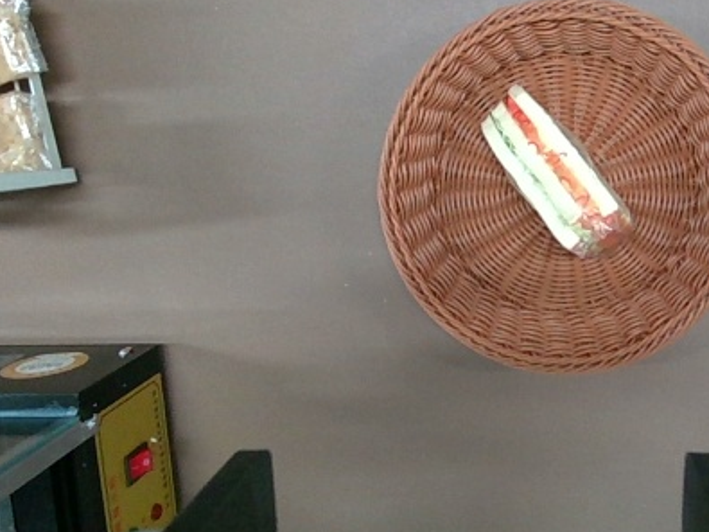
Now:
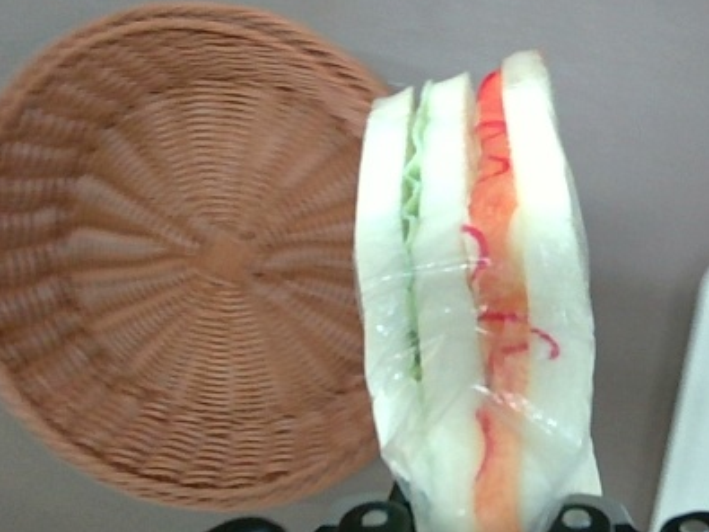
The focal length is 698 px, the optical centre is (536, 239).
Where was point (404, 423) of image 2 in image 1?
moved
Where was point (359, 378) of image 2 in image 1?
[673, 260]
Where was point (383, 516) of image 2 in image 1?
on the gripper
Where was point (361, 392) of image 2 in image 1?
[683, 265]
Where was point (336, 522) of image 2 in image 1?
on the gripper
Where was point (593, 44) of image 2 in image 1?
out of view
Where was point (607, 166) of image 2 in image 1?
out of view
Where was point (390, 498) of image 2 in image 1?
on the gripper
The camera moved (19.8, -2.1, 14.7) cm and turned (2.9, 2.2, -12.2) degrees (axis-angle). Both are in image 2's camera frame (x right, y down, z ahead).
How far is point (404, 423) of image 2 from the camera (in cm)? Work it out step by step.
Match in image 1: it moved, so can't triangulate
Depth ≈ 13.4 cm
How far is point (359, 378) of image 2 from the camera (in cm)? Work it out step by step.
Match in image 1: (673, 260)
Lens distortion: small
Without the rotation = (673, 260) rotated by (-2.9, -2.2, 12.2) degrees = (635, 321)
Parallax in x = 635 - 359 = 276 px
Pixels from centre = 635 - 536 = 99 px
Depth = (focal length * move right - pixels from centre * move ahead) / parallax = (698 * 19.8 - 99 * 14.7) / 276 = (13820.4 - 1455.3) / 276 = 12365.1 / 276 = 44.8 cm
